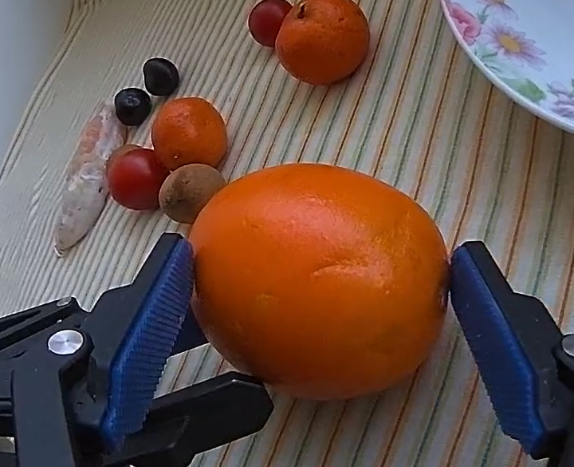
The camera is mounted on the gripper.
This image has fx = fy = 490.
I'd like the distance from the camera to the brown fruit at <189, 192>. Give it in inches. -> 8.0
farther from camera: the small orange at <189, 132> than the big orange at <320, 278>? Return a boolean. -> true
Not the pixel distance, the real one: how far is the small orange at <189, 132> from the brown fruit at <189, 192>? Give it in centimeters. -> 3.0
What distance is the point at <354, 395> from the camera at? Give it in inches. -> 4.6
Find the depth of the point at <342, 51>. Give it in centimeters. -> 18.5
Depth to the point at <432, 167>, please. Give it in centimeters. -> 16.0
